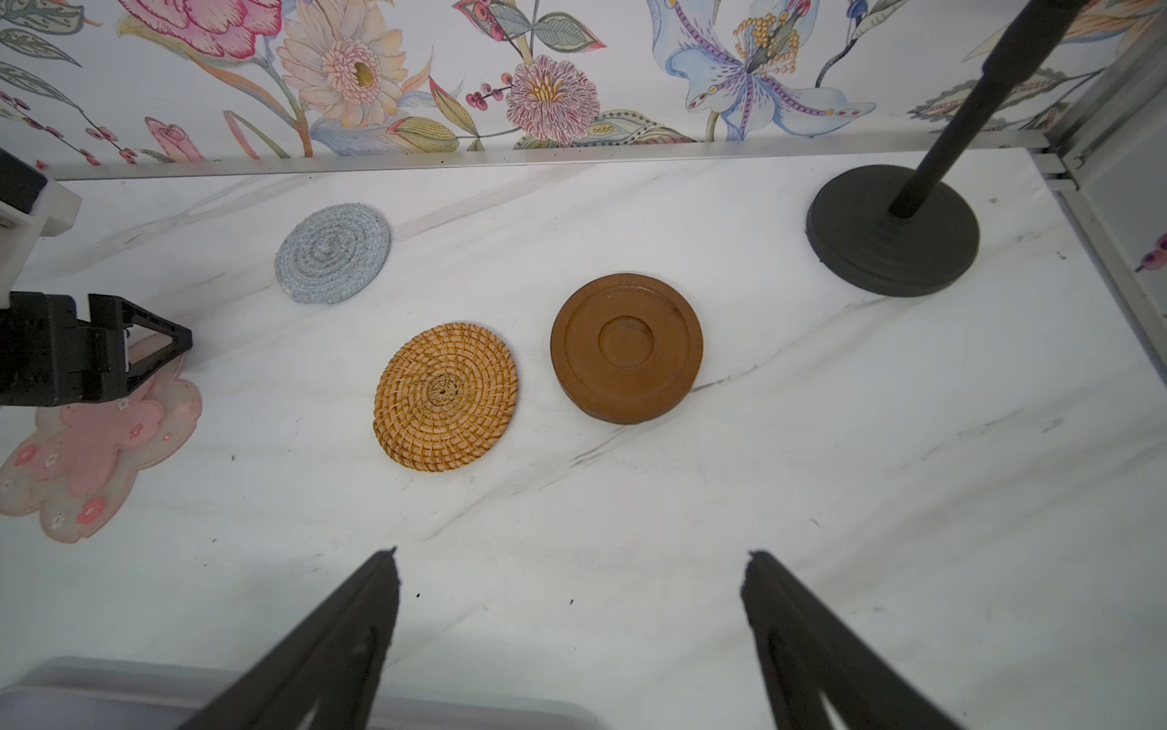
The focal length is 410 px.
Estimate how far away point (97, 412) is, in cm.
32.9
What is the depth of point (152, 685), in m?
0.241
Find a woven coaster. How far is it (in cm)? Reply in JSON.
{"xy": [330, 260], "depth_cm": 37.2}
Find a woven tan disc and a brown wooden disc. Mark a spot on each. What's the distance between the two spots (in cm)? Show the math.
Woven tan disc: pixel (447, 391), depth ≈ 29.8 cm
Brown wooden disc: pixel (626, 333), depth ≈ 30.3 cm
Gap across the image ≈ 13.7 cm
Depth gap = 30.3 - 29.8 = 0.5 cm
Straight-line distance = √(gap across the image² + depth gap²) = √(13.7² + 0.5²) = 13.7 cm
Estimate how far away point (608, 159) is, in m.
0.411
